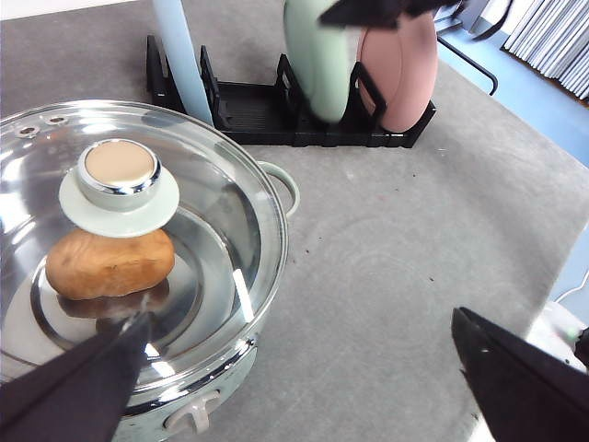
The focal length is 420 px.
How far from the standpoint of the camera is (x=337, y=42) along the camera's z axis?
0.484 m

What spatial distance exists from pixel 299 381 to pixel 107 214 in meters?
0.245

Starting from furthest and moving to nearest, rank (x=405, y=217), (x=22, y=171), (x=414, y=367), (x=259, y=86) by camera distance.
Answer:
(x=259, y=86)
(x=405, y=217)
(x=414, y=367)
(x=22, y=171)

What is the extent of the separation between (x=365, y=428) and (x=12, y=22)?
2.334ft

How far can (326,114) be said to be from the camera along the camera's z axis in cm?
56.3

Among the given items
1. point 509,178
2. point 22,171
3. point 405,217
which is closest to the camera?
point 22,171

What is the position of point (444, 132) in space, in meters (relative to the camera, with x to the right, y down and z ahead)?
(0.250, -0.159, 0.757)

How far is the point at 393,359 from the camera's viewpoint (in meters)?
0.445

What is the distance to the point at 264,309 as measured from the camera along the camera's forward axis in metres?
0.284

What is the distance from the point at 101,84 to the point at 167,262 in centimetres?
35.8

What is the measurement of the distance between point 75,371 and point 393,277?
1.515ft

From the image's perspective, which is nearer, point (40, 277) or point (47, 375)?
point (47, 375)

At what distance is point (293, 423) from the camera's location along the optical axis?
1.240 ft

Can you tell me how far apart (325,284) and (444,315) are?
14.9 centimetres

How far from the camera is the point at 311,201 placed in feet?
1.822

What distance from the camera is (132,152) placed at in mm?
264

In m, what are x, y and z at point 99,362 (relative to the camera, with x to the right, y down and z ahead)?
(-0.042, 0.029, 0.086)

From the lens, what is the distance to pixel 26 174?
32.0 centimetres

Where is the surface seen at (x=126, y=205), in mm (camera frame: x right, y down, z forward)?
(-109, -9, 255)

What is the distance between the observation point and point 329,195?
572 millimetres

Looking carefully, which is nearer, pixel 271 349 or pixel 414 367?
pixel 271 349

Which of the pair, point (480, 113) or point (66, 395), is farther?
point (480, 113)

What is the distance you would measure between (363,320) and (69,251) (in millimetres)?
297
